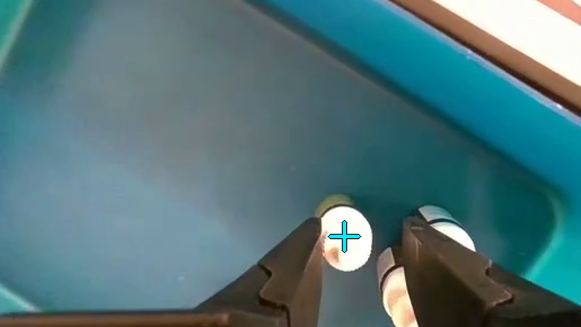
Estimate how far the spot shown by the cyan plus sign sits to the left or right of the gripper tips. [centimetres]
0.6 centimeters left
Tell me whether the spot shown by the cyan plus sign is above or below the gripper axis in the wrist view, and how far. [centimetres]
0.2 centimeters down
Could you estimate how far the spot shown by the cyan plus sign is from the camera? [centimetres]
approx. 11.0 centimeters
